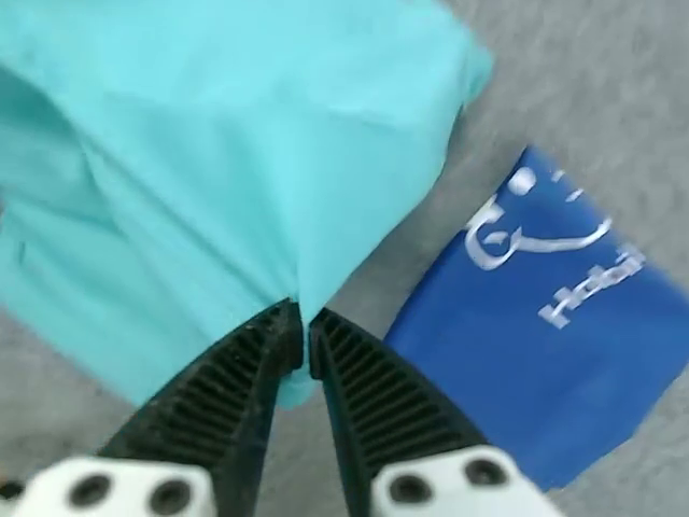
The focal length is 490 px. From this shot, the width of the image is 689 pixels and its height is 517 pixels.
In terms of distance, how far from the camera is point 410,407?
0.096m

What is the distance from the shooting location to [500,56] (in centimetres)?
26.9

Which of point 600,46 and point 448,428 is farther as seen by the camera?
point 600,46

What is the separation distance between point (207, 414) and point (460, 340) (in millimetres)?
194

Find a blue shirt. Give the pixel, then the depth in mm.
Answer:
(560, 345), 280 mm

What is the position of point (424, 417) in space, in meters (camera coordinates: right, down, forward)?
(0.016, 0.031, 0.093)

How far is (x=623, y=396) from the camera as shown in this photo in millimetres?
293

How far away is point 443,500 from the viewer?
2.85 inches

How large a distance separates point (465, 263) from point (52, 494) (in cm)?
22.1

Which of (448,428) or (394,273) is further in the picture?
(394,273)

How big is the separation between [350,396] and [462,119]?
20.2 centimetres

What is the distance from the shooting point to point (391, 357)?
11.2 cm

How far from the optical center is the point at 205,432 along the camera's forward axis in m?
0.088

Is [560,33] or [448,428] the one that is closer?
[448,428]

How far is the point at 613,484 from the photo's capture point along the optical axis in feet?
1.219

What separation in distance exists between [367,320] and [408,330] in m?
0.022

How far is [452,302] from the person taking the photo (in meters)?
0.260

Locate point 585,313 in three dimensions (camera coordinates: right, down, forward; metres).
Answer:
(0.140, 0.035, 0.279)
